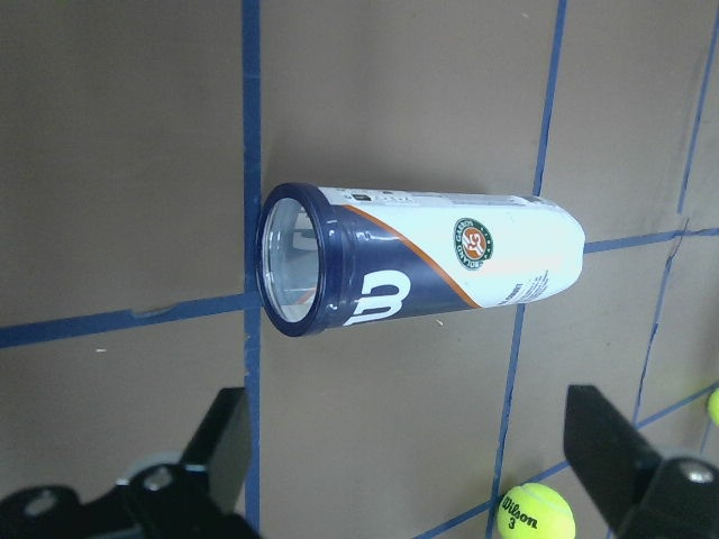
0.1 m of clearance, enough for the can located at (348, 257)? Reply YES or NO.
YES

